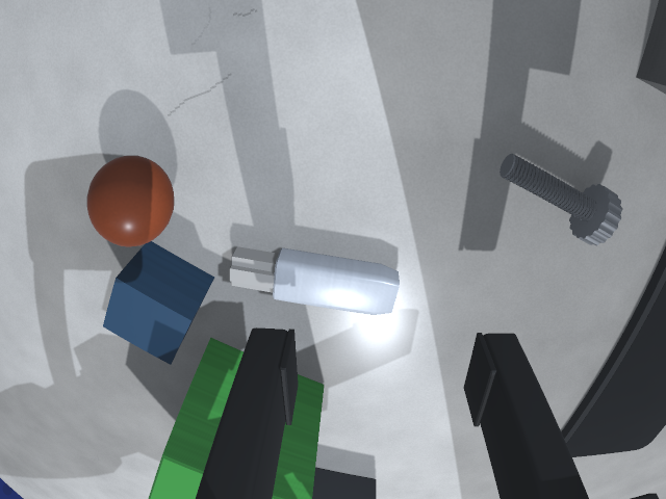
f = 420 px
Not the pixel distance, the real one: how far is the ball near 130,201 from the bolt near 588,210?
135 millimetres
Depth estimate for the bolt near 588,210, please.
112 millimetres
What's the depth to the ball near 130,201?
108 millimetres
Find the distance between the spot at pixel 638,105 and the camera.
106 millimetres
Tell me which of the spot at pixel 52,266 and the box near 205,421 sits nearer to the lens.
the box near 205,421
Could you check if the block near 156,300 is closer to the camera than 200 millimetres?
yes
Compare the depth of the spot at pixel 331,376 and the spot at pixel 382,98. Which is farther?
the spot at pixel 331,376
